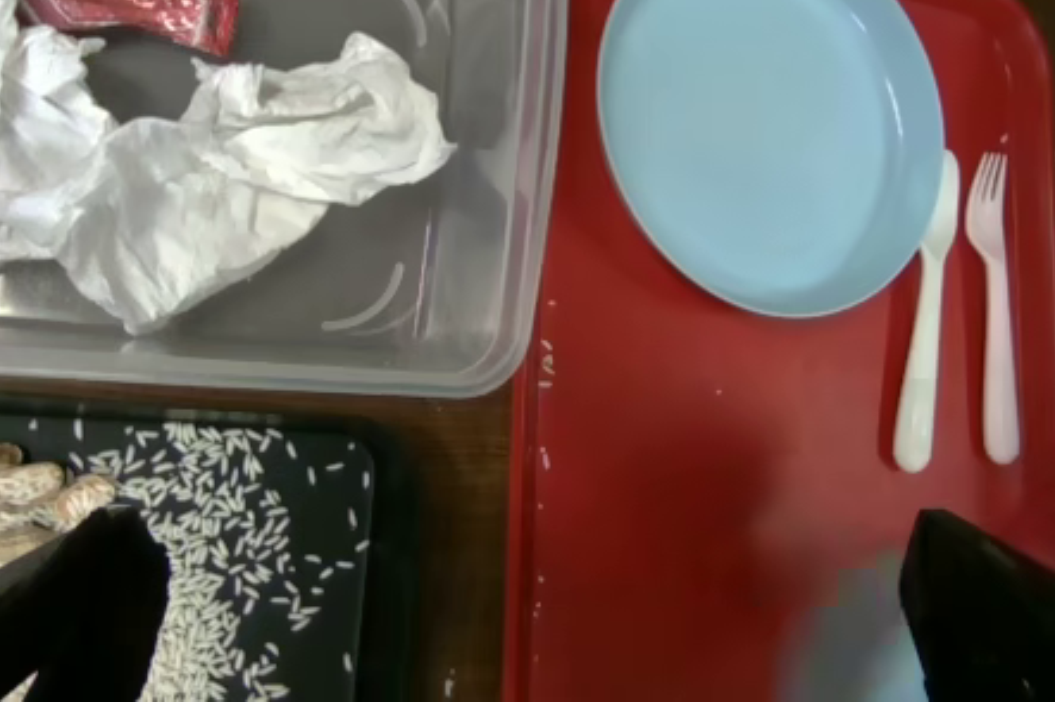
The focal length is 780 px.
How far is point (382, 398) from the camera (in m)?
0.297
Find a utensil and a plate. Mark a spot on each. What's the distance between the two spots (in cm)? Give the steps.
Utensil: at (918, 396), depth ≈ 36.8 cm
Plate: at (768, 103), depth ≈ 36.5 cm
Difference across the image ≈ 15.7 cm
Depth difference = 36.8 − 36.5 = 0.3 cm
Distance = √(difference across the image² + depth difference²) = √(15.7² + 0.3²) = 15.7 cm
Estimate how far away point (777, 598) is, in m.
0.343
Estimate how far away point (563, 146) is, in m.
0.331
